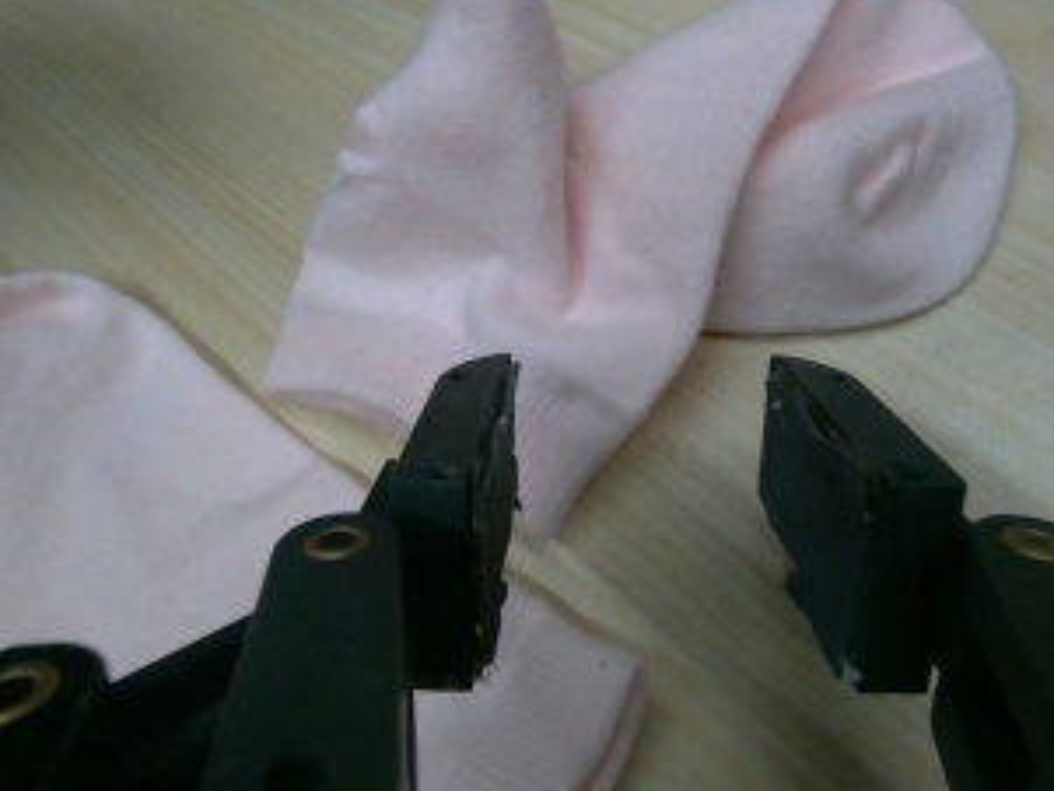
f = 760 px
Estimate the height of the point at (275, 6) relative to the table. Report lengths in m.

0.000

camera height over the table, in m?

0.120

